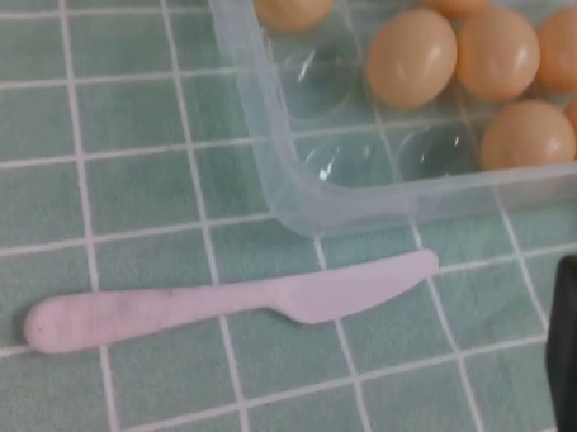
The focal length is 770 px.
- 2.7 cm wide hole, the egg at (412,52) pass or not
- No.
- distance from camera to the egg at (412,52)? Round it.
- Approx. 0.37 m.
